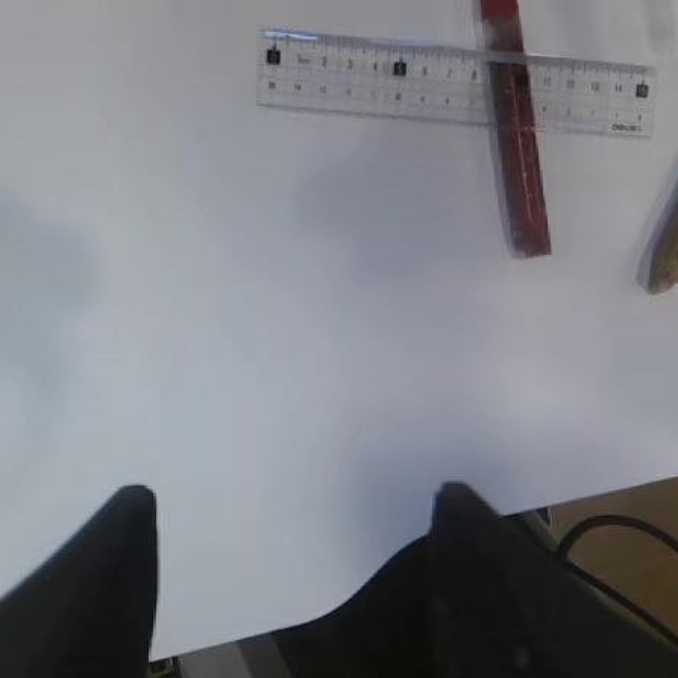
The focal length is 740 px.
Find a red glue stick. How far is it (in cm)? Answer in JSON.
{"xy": [516, 144], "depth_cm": 30.8}
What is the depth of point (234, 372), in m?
0.296
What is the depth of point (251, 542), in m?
0.301
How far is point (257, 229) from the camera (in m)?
0.295
